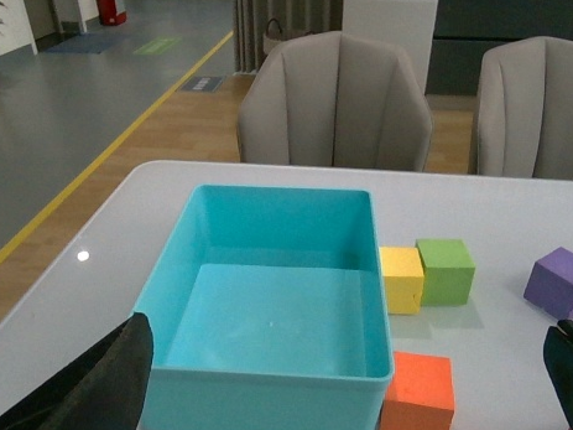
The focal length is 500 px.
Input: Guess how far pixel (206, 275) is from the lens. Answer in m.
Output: 0.667 metres
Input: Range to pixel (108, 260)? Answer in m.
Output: 0.705 metres
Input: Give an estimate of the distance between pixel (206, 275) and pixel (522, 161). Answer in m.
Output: 0.742 metres
